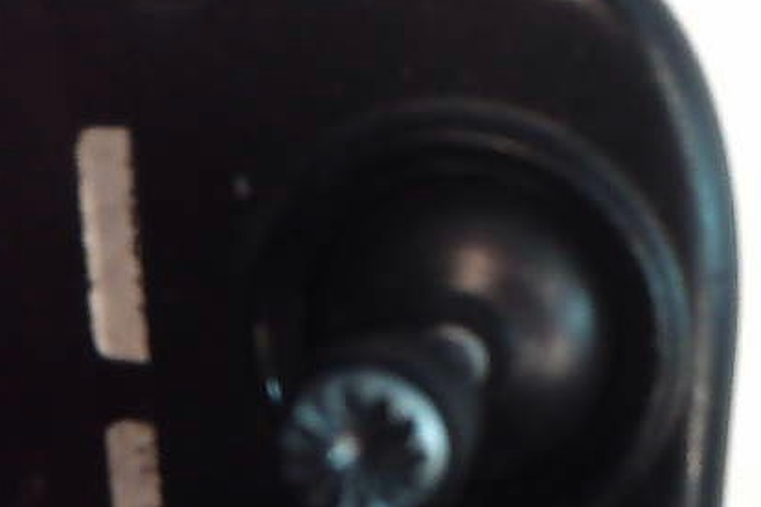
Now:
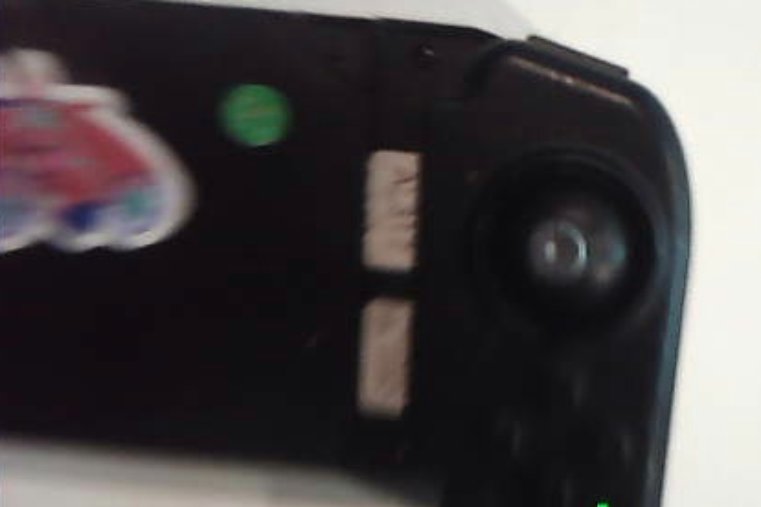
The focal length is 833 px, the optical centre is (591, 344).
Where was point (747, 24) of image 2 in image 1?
out of view
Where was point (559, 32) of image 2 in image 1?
out of view
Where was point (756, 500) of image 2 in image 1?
out of view
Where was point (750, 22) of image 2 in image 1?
out of view
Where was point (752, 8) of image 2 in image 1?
out of view
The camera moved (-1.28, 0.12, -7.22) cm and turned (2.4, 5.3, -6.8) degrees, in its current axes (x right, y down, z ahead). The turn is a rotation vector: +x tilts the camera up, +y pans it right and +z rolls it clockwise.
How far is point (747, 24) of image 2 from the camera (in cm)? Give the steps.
Same point in image 1: out of view, so can't triangulate
Depth by eye ≈ 14.9 cm
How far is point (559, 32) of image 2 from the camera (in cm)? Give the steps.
Same point in image 1: out of view, so can't triangulate
Depth by eye ≈ 15.1 cm
